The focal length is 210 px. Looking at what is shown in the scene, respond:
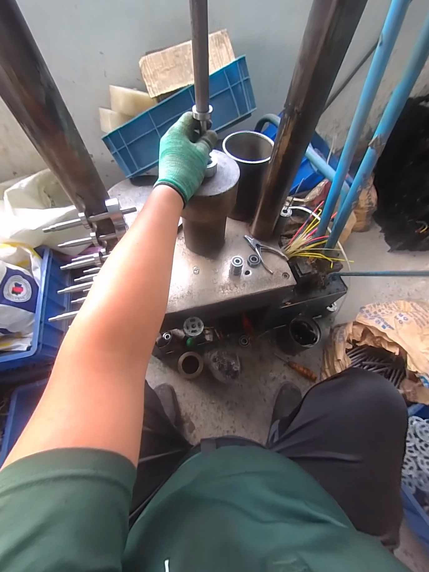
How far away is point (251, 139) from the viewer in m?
0.568

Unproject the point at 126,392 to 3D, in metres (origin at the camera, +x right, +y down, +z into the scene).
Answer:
(-0.085, 0.103, 0.207)

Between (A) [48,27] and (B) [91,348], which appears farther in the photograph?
(A) [48,27]

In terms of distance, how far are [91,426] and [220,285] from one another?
412 millimetres

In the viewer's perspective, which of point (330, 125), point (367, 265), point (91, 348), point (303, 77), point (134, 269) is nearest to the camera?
point (91, 348)

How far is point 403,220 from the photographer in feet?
3.687

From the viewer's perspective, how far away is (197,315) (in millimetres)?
903

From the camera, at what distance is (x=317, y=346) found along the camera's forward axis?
94.4cm

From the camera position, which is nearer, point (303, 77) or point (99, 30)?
point (303, 77)

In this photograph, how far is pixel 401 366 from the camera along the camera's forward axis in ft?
2.592

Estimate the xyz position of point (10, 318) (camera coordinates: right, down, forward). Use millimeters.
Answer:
(-642, 104, 676)

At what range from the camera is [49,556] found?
0.417ft

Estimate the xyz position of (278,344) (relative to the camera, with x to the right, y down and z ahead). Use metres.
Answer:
(0.273, 0.251, 0.913)

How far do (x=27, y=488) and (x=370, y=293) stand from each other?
1312 mm

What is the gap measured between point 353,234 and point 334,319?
1.890 ft

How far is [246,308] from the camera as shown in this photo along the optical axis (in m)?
0.897

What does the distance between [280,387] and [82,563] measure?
0.812m

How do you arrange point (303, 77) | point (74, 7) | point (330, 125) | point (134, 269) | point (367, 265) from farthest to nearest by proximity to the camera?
point (367, 265) > point (330, 125) > point (74, 7) > point (303, 77) > point (134, 269)

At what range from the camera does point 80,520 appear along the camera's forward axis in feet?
0.467

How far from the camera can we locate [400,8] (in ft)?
1.092

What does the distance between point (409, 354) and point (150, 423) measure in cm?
80.2

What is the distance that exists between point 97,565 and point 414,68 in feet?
2.229
